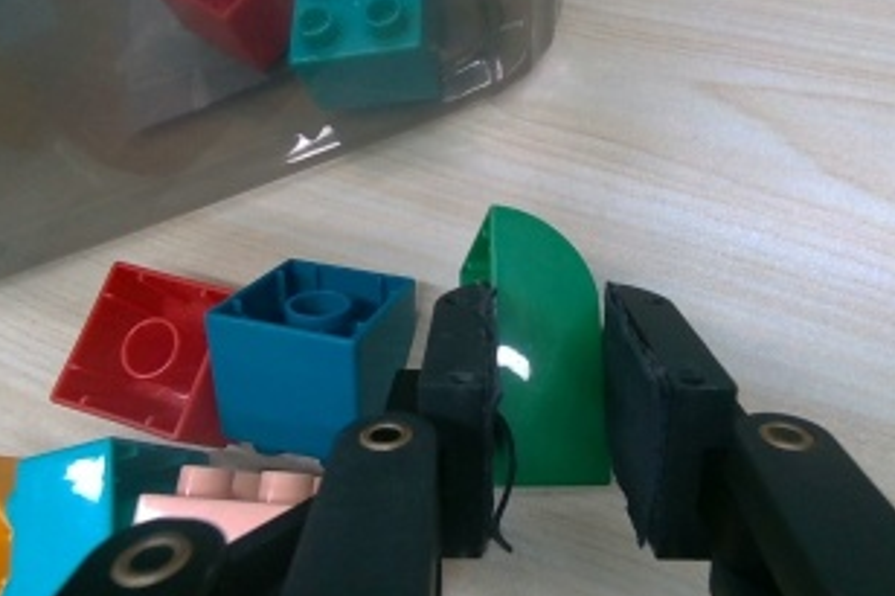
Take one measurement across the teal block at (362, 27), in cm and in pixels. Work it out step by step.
Actual size ≈ 3.2 cm
Endpoints: (291, 35), (427, 20)
Size in the image = √((427 - 291)² + (35 - 20)²) = 137 px
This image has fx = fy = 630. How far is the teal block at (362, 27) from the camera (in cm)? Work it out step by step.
Depth = focal length × actual size / size in the image = 630 × 3.2 / 137 = 14.7 cm
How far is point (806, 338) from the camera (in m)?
0.133
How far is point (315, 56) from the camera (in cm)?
14.7
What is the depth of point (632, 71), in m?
0.162
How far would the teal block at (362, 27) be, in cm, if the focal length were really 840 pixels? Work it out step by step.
Depth = focal length × actual size / size in the image = 840 × 3.2 / 137 = 19.6 cm
